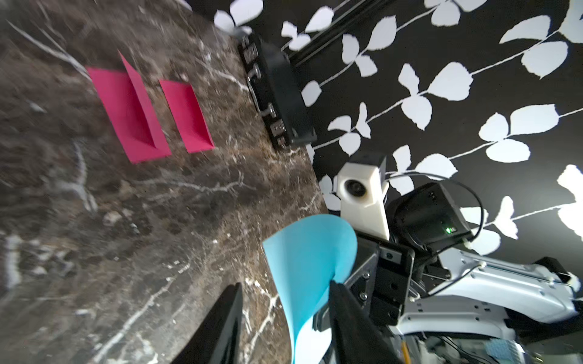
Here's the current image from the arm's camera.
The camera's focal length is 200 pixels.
how far left right up down to get on the pink paper at (181, 97)
(Unit: millimetres) Just the number. Positive means left and down. [178, -44]
Need depth of the pink paper at (181, 97) from the camera. (Unit: millimetres) Just the number. 346
